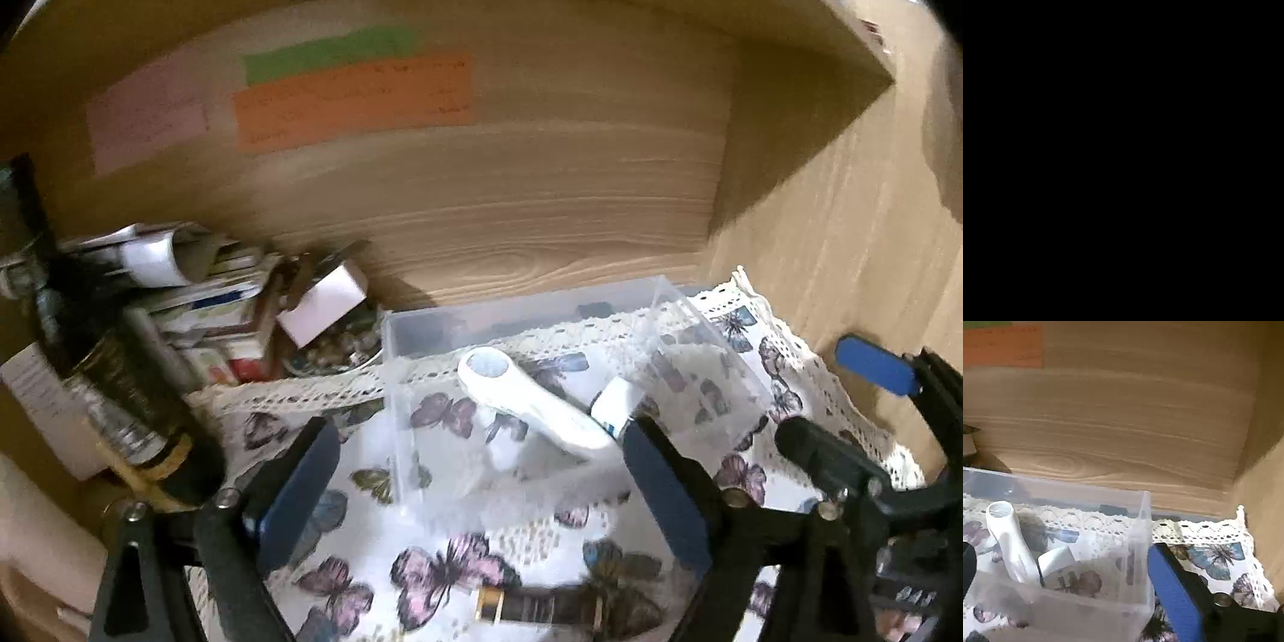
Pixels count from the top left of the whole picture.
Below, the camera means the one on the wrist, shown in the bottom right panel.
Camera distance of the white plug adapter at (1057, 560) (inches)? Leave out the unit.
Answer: 9.7
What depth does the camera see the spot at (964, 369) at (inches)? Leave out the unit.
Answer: 12.4
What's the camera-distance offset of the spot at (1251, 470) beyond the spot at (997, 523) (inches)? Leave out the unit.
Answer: 3.0
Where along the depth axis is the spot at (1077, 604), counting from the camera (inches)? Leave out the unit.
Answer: 7.0
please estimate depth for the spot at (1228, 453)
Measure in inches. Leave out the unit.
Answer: 15.4
